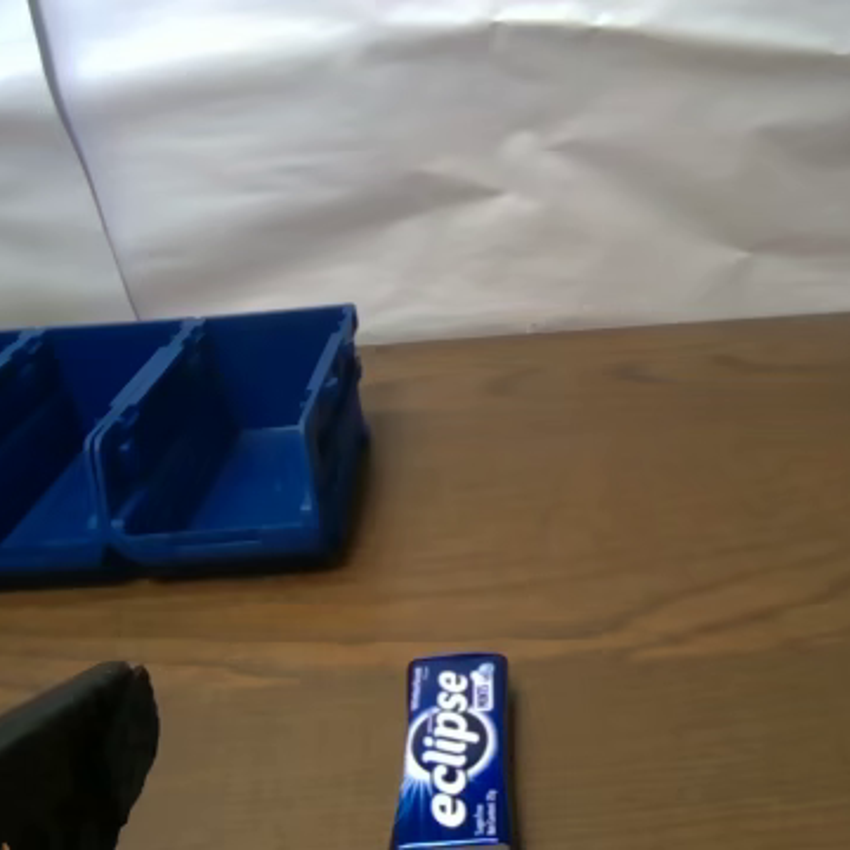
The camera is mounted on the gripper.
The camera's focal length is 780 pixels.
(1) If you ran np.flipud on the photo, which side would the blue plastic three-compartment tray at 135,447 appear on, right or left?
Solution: left
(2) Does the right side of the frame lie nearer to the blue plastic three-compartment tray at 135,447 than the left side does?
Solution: no
